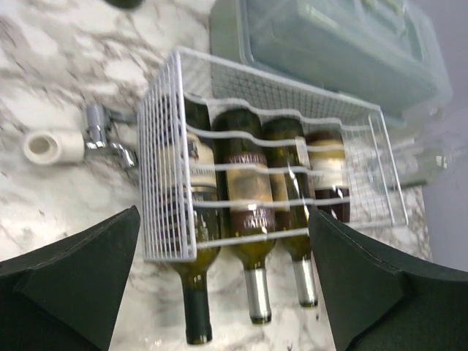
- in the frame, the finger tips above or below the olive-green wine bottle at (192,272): above
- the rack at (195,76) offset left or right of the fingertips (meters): 0.058 to the left
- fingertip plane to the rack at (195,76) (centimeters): 33.4
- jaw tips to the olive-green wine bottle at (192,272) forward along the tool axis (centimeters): 4.5
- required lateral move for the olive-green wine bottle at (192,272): left
